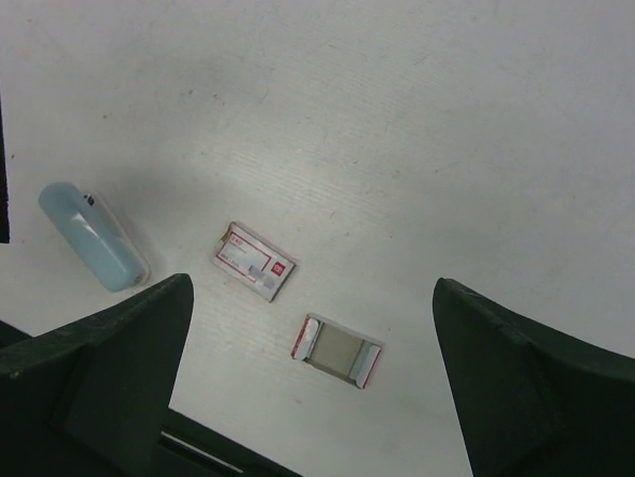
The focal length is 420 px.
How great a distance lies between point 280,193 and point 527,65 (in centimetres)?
24.6

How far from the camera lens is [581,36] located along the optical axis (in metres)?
0.36

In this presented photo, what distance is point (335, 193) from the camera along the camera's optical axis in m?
0.37

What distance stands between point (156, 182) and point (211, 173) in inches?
2.04

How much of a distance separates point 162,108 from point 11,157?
0.15 m

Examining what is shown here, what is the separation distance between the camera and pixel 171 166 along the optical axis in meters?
0.39

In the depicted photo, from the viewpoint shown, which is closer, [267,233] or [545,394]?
[545,394]

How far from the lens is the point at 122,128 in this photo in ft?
1.28

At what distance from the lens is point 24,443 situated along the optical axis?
6.5 cm

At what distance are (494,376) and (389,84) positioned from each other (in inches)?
12.77

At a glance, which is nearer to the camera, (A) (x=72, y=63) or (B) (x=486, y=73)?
(B) (x=486, y=73)

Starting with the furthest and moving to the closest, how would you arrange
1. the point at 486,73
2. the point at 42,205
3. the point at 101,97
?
1. the point at 101,97
2. the point at 486,73
3. the point at 42,205

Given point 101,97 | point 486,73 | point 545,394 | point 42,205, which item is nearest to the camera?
point 545,394

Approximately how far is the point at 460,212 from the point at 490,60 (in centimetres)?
13.8

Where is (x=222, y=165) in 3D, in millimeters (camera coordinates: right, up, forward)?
(-86, 66, 382)

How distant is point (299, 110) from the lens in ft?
1.24

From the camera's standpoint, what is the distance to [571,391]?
0.07 m

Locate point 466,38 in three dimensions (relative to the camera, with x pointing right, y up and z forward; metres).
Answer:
(0.133, 0.179, 0.370)

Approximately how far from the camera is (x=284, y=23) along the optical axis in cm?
38.3

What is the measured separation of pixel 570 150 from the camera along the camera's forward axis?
359 millimetres

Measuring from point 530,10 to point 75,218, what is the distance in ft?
1.41

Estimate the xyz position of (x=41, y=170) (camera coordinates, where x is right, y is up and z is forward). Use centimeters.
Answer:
(-26.1, 6.4, 39.5)

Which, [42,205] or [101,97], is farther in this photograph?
[101,97]
